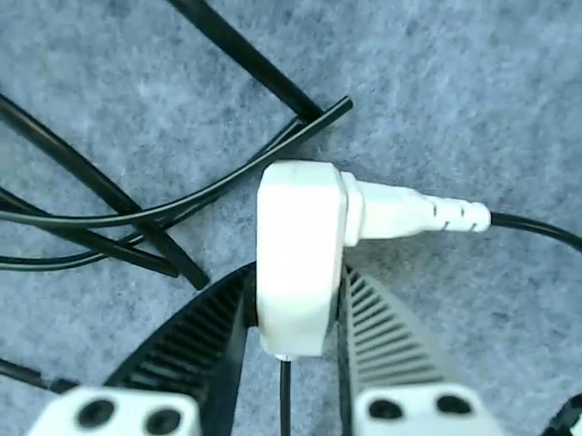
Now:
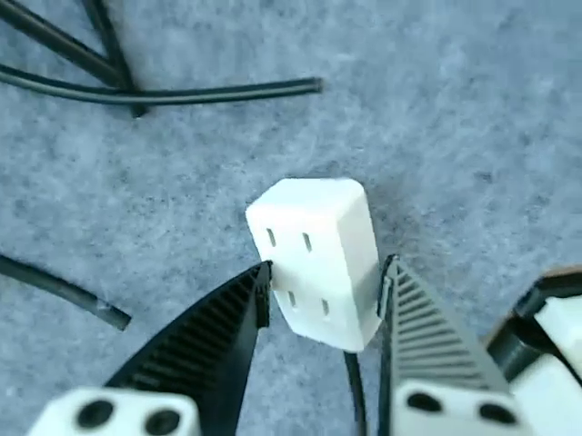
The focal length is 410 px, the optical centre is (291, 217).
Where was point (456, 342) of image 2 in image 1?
on the gripper
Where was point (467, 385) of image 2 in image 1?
on the gripper
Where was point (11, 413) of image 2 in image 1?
out of view
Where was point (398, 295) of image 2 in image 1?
on the gripper
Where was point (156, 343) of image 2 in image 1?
on the gripper
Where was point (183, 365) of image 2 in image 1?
on the gripper
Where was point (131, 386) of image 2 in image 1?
on the gripper
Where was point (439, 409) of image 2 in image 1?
on the gripper
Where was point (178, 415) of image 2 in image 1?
on the gripper
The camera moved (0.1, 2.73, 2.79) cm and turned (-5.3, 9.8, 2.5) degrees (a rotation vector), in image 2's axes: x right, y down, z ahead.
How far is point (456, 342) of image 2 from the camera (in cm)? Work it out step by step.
In image 1: it moves with the camera, so can't triangulate
Depth by eye ≈ 9.1 cm
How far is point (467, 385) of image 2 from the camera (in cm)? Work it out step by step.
In image 1: it moves with the camera, so can't triangulate
Depth by eye ≈ 8.1 cm
